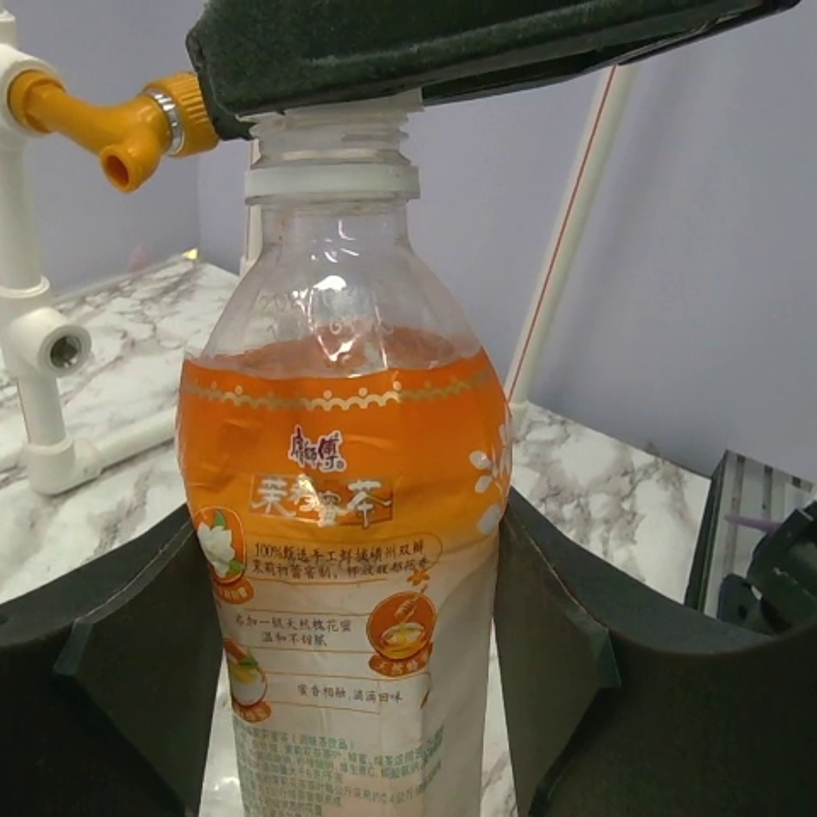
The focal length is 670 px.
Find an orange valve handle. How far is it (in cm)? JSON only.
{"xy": [131, 135], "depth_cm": 29.9}
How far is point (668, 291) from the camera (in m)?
0.690
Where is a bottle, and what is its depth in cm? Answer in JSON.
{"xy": [346, 446], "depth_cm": 10.2}
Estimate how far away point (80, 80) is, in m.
0.691
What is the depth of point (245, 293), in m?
0.115
